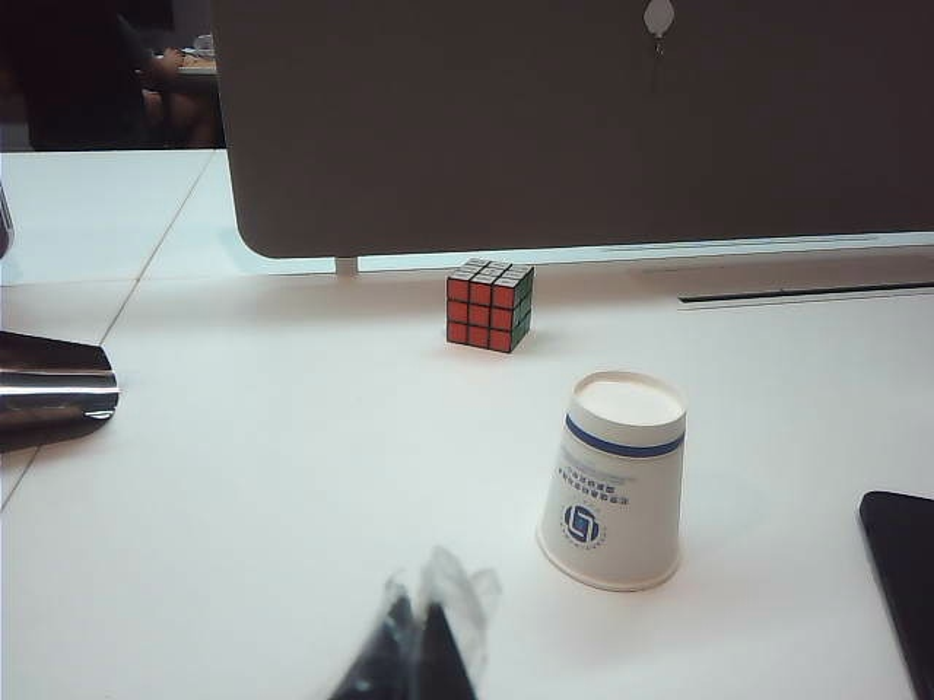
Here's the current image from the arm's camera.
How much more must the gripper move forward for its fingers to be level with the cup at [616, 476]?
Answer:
Roughly 16.4 cm.
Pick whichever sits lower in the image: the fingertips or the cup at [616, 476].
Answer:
The fingertips.
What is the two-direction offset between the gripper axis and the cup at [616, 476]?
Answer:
6.8 cm right and 11.0 cm down.
